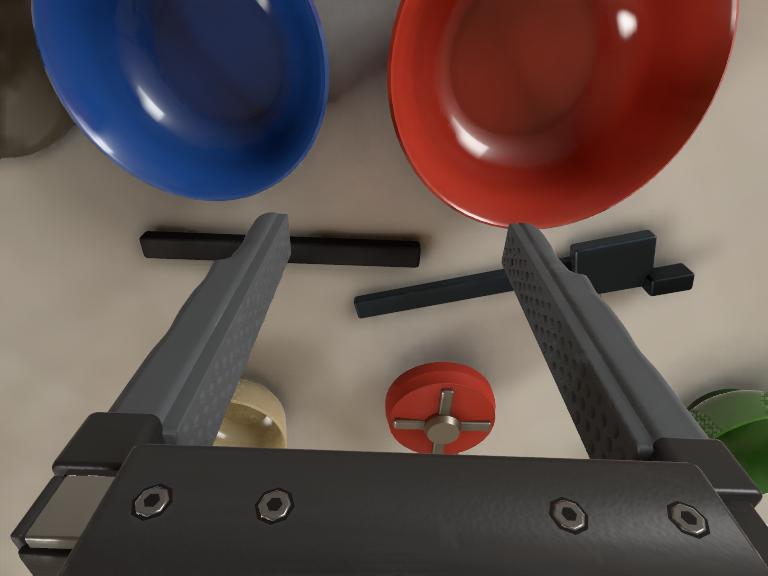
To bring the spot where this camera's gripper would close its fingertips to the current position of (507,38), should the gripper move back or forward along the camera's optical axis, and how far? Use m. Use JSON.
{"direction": "forward", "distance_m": 0.031}

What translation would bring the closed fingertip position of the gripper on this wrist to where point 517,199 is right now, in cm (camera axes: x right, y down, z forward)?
(5.7, -2.3, 4.0)

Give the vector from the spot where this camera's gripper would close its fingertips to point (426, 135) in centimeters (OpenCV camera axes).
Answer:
(1.4, -5.1, 3.4)

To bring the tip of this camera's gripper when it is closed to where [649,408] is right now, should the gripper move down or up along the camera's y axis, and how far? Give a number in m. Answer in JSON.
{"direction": "down", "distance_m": 0.042}

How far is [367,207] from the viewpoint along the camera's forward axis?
24.9 centimetres

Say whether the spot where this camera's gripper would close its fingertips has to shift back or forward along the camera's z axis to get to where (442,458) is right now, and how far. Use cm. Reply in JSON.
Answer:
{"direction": "back", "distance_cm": 10.5}

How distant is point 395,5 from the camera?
197 mm

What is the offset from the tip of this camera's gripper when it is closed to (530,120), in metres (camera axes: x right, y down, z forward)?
(0.067, -0.063, 0.050)

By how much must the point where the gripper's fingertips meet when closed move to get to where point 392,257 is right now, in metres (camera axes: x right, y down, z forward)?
(0.000, 0.001, 0.088)

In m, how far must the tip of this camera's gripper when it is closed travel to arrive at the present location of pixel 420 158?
0.04

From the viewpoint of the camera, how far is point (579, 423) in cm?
10.1

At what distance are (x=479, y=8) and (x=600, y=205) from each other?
0.329 feet

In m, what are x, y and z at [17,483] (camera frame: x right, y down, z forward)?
(-0.323, 0.172, 0.389)

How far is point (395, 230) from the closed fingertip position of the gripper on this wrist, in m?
0.09

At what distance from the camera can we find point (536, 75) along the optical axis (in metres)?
0.21

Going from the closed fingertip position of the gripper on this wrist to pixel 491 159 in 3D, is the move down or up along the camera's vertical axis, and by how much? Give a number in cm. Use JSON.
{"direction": "up", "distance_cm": 4.5}

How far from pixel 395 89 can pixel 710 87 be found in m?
0.12

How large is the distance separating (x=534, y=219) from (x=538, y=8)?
0.298 ft

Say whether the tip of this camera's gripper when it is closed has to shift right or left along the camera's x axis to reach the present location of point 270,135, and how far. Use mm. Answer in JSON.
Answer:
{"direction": "left", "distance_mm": 60}

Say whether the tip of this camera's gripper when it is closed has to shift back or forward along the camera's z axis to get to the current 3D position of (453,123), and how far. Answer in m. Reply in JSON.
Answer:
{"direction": "forward", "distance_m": 0.046}
